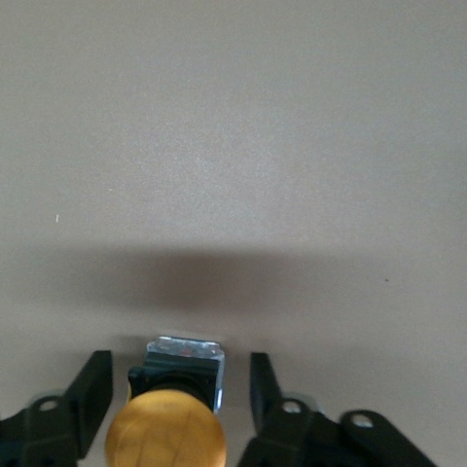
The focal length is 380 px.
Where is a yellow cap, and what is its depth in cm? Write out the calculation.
Position in the image: (163, 428)
Opposite edges: (110, 428), (221, 428)
Size in the image = 221 - 110 = 111 px
Physical size ≈ 3.5 cm
Depth = focal length · physical size / size in the image = 380 · 3.5 / 111 = 12.0 cm
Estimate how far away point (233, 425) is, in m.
0.195
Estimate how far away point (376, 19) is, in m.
0.185
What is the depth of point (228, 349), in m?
0.193
